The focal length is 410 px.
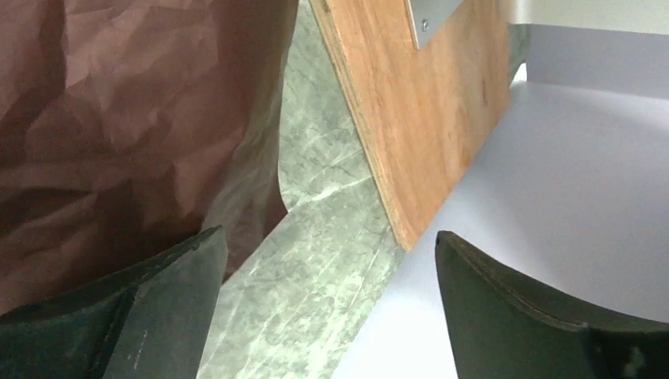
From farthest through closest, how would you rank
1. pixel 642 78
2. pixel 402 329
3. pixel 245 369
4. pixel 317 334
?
pixel 642 78, pixel 402 329, pixel 317 334, pixel 245 369

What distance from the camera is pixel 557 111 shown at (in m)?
0.495

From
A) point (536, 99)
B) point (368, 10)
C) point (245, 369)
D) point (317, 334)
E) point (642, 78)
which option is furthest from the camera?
point (536, 99)

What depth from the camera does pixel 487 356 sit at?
0.316 feet

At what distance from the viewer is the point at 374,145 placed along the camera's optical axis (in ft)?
0.928

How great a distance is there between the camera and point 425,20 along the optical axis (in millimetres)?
274

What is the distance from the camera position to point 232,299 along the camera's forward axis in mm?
239

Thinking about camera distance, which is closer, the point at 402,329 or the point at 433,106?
the point at 433,106

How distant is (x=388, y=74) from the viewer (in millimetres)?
268

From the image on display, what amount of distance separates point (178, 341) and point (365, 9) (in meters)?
0.198

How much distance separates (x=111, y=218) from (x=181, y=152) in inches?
1.35

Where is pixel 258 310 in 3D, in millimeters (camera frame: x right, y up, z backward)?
(-48, -77, -260)

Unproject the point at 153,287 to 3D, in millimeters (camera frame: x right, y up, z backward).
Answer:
(-42, -23, -96)

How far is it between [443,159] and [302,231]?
167 mm

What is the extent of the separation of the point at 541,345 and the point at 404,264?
1.280 feet

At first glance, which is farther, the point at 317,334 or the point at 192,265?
the point at 317,334

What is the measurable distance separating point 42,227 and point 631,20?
0.944ft

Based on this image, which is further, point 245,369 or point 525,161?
point 525,161

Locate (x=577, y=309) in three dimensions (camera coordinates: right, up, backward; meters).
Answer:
(0.046, -0.023, -0.075)

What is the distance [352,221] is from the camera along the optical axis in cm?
31.1

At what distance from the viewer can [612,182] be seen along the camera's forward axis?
1.382ft

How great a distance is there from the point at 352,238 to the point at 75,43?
225 millimetres

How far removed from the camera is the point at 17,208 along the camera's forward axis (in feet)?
0.420
